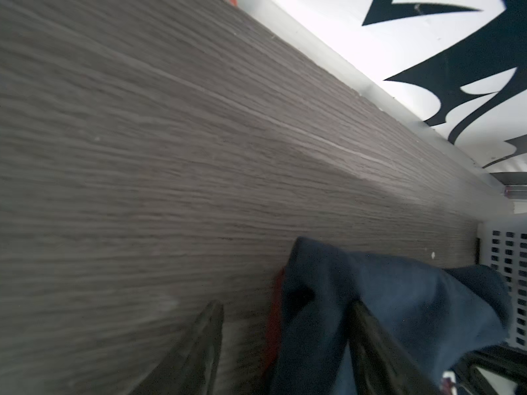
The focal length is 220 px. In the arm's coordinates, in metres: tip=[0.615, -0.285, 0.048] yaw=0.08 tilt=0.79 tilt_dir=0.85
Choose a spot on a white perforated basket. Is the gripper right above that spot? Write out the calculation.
White perforated basket: pixel (522, 240)
Going straight down, the gripper lands at: (255, 300)
Error right in the image ≈ 0.340 m
Error up in the image ≈ 0.000 m
Image right, in the arm's axes = (cos(yaw), sin(yaw)) = (cos(0.08), sin(0.08)) = (0.997, 0.080)
Image up, in the arm's axes = (-sin(yaw), cos(yaw)) = (-0.080, 0.997)
Move = error right × image right + error up × image up = 0.340 × (0.997, 0.080) + 0.000 × (-0.080, 0.997) = (0.339, 0.027) m
New position = tip + move = (0.615, -0.285) + (0.339, 0.027) = (0.954, -0.258) m
Length of the move = √(0.339² + 0.027²) = 0.340 m
Lined up (within 0.02 m)? 0.340 ≥ 0.02, so no
